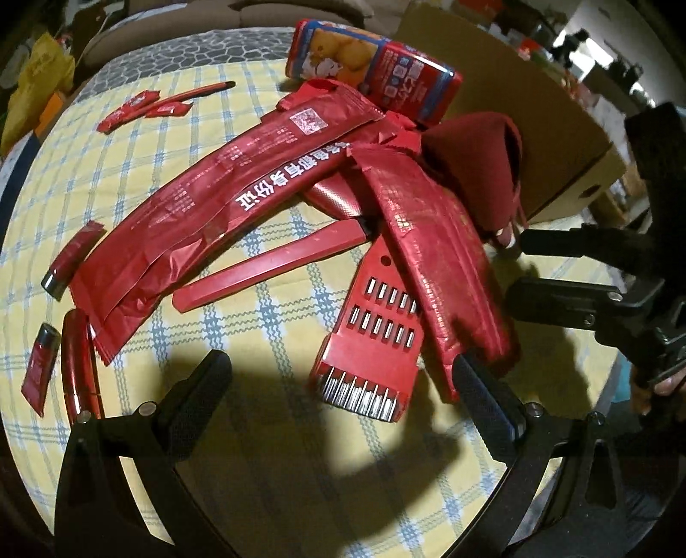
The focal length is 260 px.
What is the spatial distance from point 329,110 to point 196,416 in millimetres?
192

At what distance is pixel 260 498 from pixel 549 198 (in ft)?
0.987

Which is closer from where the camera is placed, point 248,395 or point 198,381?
point 198,381

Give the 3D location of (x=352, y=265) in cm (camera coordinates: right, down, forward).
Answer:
(0.7, -0.7, 14.5)

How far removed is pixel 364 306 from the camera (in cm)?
12.6

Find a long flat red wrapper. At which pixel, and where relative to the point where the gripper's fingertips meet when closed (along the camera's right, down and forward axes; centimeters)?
(223, 202), offset (-5.9, -7.3, -0.8)

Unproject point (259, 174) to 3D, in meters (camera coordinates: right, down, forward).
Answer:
(-0.044, -0.056, 0.131)

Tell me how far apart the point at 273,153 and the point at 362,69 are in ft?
0.420

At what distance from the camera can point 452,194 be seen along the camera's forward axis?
6.40 inches

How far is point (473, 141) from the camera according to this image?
0.427ft

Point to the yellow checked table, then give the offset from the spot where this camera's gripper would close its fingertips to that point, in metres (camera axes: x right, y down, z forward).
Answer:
[274,472], offset (-0.029, 0.051, -0.039)

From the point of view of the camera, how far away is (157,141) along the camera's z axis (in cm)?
15.0

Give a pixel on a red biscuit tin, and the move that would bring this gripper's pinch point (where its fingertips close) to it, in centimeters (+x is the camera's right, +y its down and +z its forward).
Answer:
(372, 69), offset (2.8, -21.3, 4.3)

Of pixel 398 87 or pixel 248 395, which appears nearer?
pixel 248 395

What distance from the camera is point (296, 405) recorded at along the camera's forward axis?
108mm

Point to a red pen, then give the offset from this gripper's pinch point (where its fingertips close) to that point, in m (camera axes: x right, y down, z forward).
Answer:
(201, 92), offset (-0.134, -0.214, 0.052)

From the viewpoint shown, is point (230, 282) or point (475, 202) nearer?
point (230, 282)

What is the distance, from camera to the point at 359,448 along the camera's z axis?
0.105 meters

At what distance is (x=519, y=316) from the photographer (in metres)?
0.089

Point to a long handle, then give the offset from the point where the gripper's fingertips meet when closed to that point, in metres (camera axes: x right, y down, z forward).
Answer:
[266, 275], offset (-0.036, -0.036, -0.004)

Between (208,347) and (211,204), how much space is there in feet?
0.232

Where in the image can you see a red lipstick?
(73,260)

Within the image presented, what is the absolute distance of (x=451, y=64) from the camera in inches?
8.48
